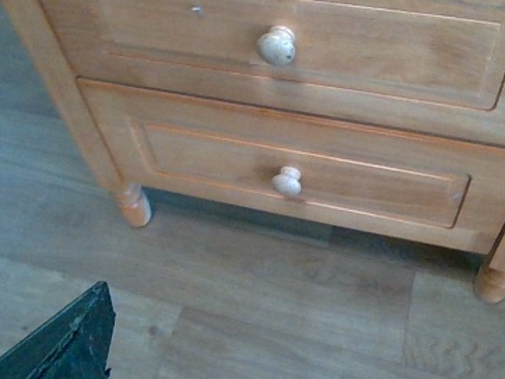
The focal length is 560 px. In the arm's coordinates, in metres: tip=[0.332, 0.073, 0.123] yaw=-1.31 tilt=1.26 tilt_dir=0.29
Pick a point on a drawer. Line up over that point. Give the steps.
Drawer: at (375, 179)
Spot straight below the gripper: below the picture
Error right in the picture ≈ 0.047 m
Error up in the picture ≈ 0.258 m
Picture right, in the arm's axes = (cos(yaw), sin(yaw)) = (cos(-1.31), sin(-1.31)) = (0.258, -0.966)
Picture up, in the arm's axes = (-sin(yaw), cos(yaw)) = (0.966, 0.258)
Move = error right × picture right + error up × picture up = 0.047 × (0.258, -0.966) + 0.258 × (0.966, 0.258) = (0.261, 0.021) m
Target = tip + move = (0.332, 0.073) + (0.261, 0.021) = (0.593, 0.094) m
Distance to move = √(0.261² + 0.021²) = 0.262 m
Lined up already (within 0.02 m)? 0.262 ≥ 0.02, so no
